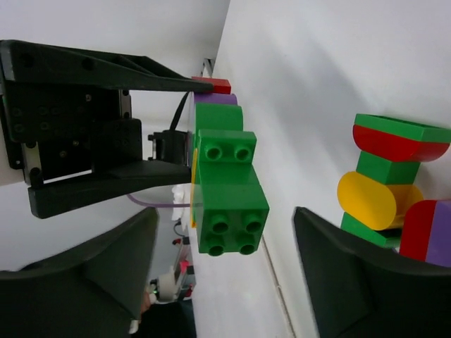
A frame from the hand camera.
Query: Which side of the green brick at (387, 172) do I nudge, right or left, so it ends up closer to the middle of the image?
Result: Right
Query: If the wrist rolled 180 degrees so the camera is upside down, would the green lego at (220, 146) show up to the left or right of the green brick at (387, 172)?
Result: Right
